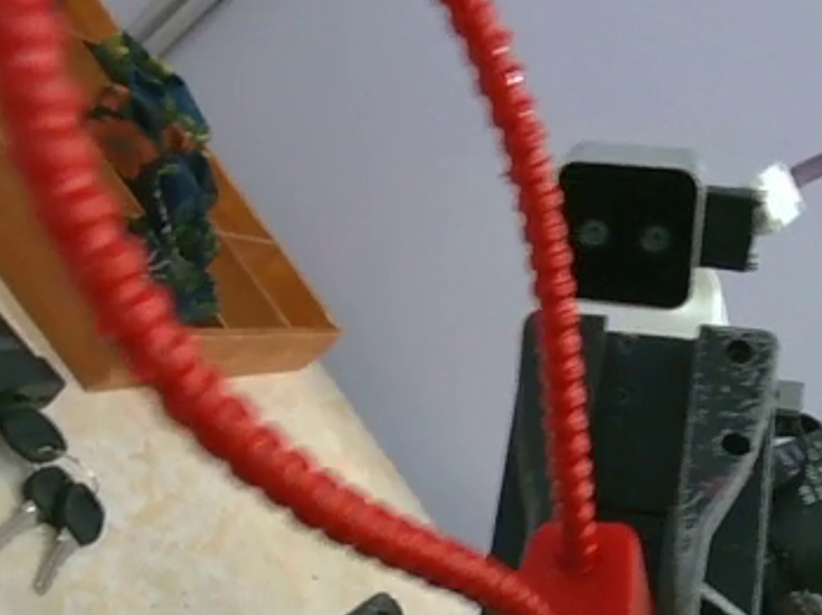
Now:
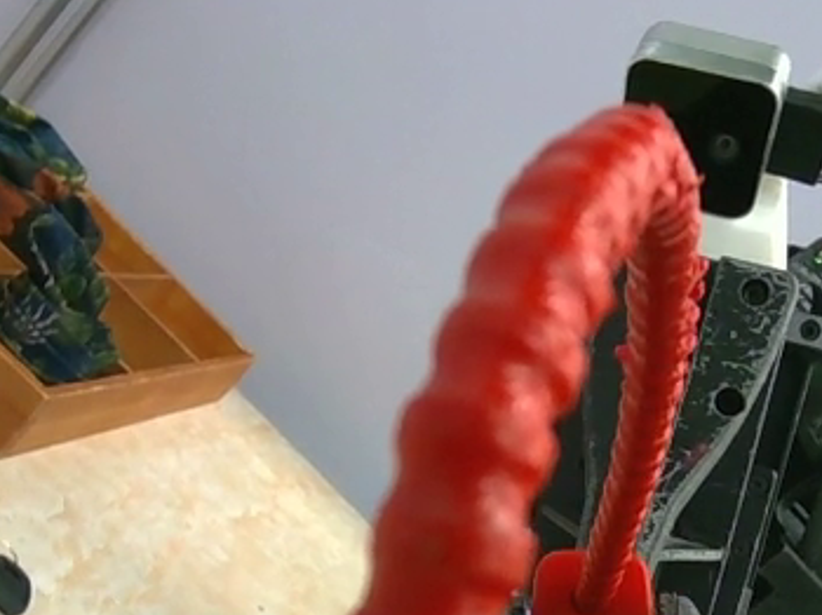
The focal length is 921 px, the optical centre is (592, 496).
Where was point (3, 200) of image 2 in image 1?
[134, 146]
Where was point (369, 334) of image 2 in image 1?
[455, 327]
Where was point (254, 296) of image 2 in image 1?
[349, 275]
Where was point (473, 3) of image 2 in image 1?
[606, 19]
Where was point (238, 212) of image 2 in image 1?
[346, 191]
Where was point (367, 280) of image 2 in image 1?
[461, 274]
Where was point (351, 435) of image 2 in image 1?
[421, 423]
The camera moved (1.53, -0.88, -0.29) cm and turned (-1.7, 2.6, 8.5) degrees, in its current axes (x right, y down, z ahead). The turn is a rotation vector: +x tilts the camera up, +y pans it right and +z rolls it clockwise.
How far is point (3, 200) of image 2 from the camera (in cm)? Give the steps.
Same point in image 1: (134, 146)
Lens distortion: too large to triangulate
Depth ≈ 53.4 cm
